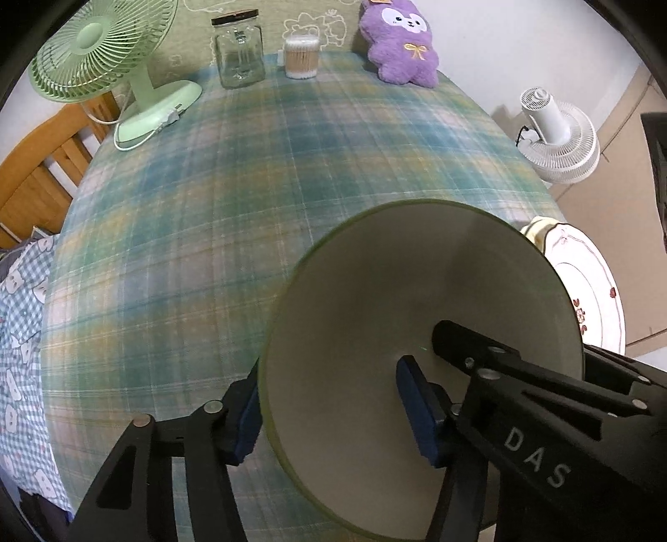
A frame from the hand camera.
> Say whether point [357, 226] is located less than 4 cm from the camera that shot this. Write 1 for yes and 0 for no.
0
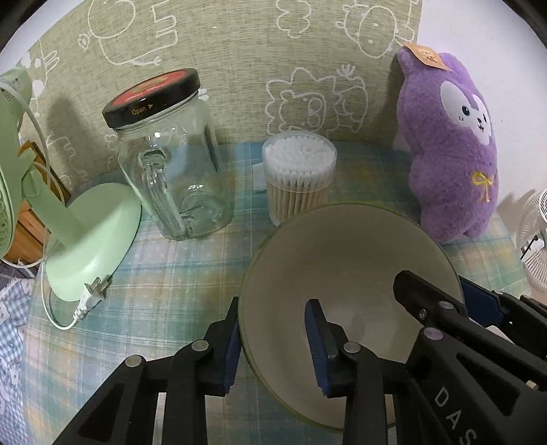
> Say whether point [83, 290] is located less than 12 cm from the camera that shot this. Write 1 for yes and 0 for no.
0
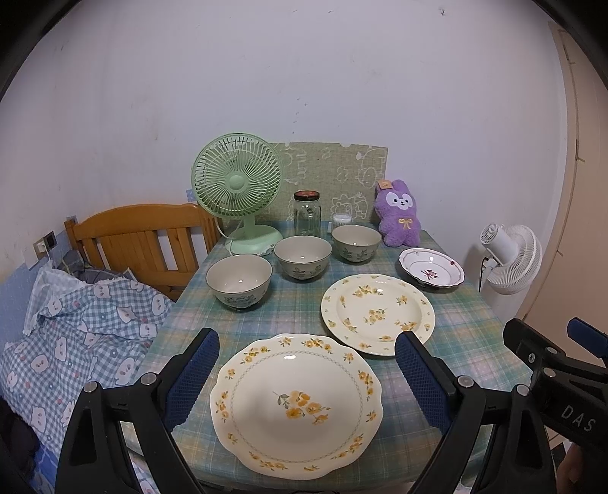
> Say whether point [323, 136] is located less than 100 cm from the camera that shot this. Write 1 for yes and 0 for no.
1
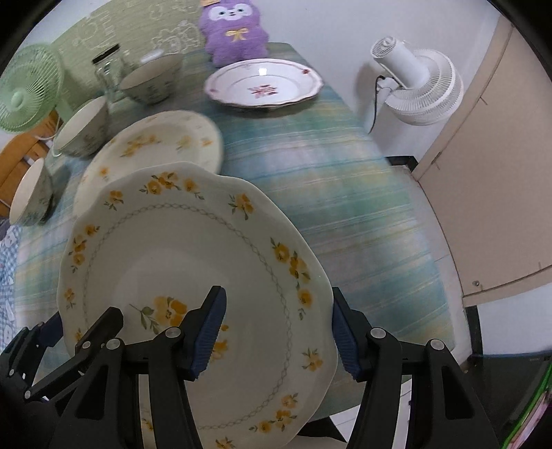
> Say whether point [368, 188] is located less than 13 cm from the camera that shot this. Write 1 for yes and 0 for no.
0
